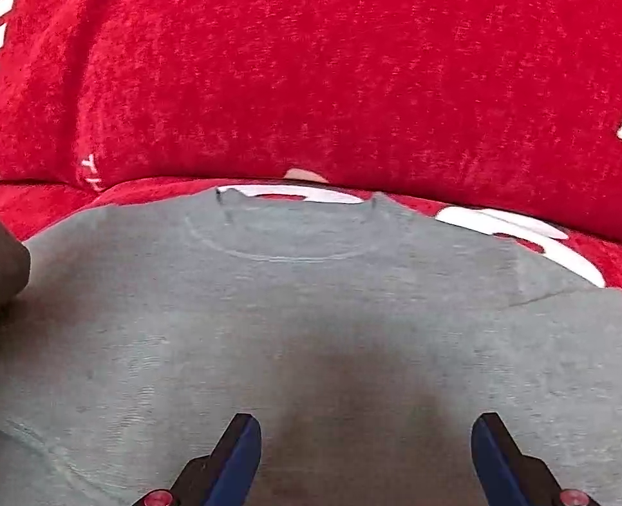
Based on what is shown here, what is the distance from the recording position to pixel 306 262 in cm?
25.0

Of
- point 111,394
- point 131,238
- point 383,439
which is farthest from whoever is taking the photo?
point 131,238

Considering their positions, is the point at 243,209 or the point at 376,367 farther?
the point at 243,209

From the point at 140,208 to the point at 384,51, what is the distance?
8.85 inches

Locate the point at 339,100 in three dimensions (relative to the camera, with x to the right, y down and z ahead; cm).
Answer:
(1.8, -11.2, 27.4)

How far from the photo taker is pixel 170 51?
0.284 metres

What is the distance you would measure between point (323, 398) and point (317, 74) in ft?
0.712

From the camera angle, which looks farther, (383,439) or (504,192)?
(504,192)

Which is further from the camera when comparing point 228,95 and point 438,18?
point 228,95

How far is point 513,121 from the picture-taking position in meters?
0.244

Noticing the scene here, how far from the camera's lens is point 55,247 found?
11.12 inches

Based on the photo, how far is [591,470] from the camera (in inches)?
4.56

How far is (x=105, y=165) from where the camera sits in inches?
15.02

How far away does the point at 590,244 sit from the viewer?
11.51 inches

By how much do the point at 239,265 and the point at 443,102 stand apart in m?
0.177

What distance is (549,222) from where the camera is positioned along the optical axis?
1.009 feet

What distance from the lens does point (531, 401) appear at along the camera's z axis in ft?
0.511

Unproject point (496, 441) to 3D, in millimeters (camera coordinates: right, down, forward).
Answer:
(48, 48, 86)

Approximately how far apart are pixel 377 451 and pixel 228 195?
0.789 feet

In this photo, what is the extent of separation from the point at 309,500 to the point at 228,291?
13.2 cm

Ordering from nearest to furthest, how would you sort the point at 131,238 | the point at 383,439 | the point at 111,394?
the point at 383,439 < the point at 111,394 < the point at 131,238

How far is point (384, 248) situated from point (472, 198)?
0.338 ft

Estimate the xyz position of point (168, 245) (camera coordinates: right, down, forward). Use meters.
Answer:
(-0.102, -0.008, 0.273)
